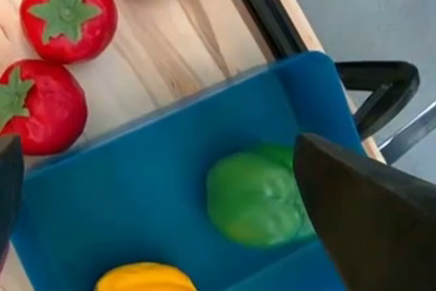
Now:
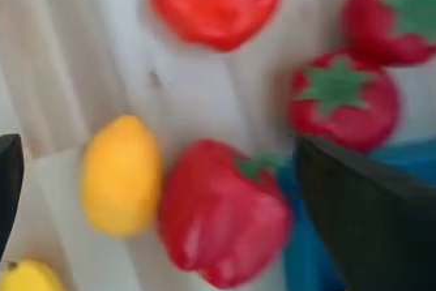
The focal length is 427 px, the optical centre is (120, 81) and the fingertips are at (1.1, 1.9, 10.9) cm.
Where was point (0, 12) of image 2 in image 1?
out of view
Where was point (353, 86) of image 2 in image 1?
[22, 96]
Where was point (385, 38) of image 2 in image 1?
[43, 44]
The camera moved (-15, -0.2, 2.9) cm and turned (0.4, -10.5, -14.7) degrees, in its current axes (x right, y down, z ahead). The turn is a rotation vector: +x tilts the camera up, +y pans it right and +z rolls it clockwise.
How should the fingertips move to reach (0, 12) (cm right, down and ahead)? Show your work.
Same point in image 1: out of view, so can't triangulate
Estimated depth: about 30.3 cm
Right of the camera = (x - centre x) * depth / focal length = (0 - 120) * 30.3 / 427 = -8.5 cm
Down from the camera = (y - centre y) * depth / focal length = (12 - 81) * 30.3 / 427 = -4.9 cm
Offset = (right, down, depth) - fingertips = (-8.5, -4.9, 30.3) - (1.1, 1.9, 10.9) = (-9.6, -6.8, 19.4) cm
Would closing now pinch that exact spot? no
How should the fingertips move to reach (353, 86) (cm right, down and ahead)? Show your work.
Same point in image 1: (22, 96)
Lens distortion: small
Corrected for the turn = (22, 96) rotated by (-0.4, 10.5, 14.7) degrees = (100, 84)
Shift in x = 100 - 353 = -253 px
Pixels from centre = 100 - 120 = -20 px
Depth = (focal length * move right - pixels from centre * move ahead) / shift = (427 * (-15) - (-20) * 2.9) / (-253) = (-6405 - (-58)) / (-253) = -6347 / (-253) = 25.1 cm
Right of the camera = (x - centre x) * depth / focal length = (353 - 120) * 25.1 / 427 = 13.7 cm
Down from the camera = (y - centre y) * depth / focal length = (86 - 81) * 25.1 / 427 = 0.3 cm
Offset = (right, down, depth) - fingertips = (13.7, 0.3, 25.1) - (1.1, 1.9, 10.9) = (12.6, -1.6, 14.2) cm
Would closing now pinch that exact spot? no
